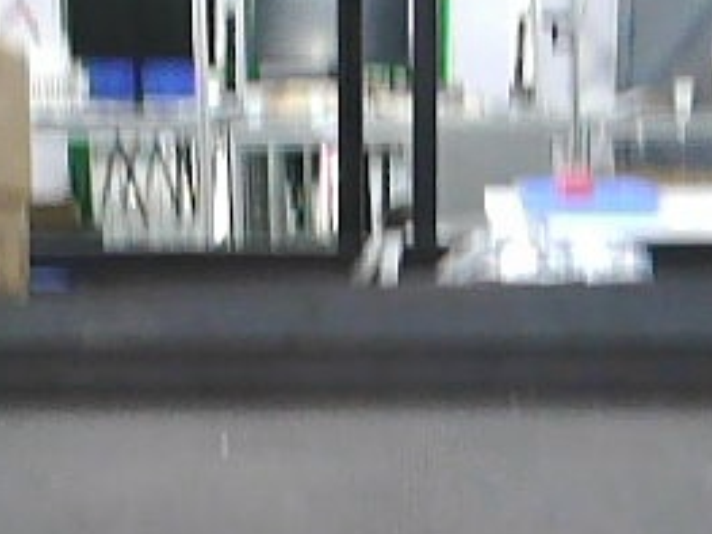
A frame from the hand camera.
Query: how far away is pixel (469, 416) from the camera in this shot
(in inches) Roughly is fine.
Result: 35
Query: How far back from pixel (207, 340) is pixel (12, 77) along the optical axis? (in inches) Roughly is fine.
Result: 8
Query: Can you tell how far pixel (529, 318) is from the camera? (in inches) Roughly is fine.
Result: 36
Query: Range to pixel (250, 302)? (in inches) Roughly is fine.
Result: 37
